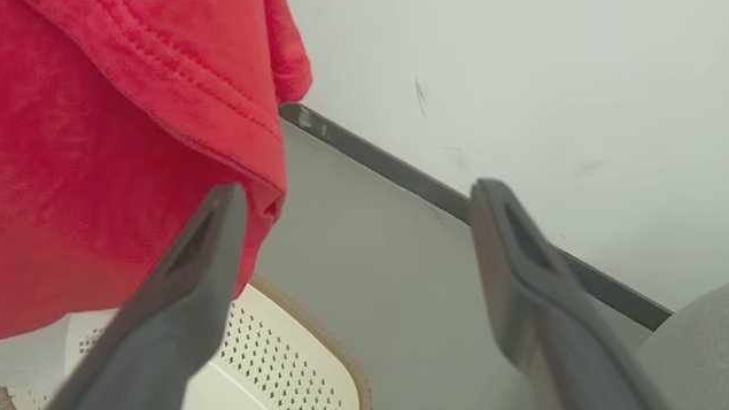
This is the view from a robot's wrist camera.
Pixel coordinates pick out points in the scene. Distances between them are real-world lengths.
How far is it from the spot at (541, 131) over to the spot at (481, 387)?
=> 36 centimetres
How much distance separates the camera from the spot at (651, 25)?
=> 68 centimetres
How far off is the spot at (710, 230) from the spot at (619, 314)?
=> 19 centimetres
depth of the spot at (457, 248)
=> 92 centimetres
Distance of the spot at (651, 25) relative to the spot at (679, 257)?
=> 32 centimetres
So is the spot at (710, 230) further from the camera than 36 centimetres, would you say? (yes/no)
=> yes
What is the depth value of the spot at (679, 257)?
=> 80 centimetres
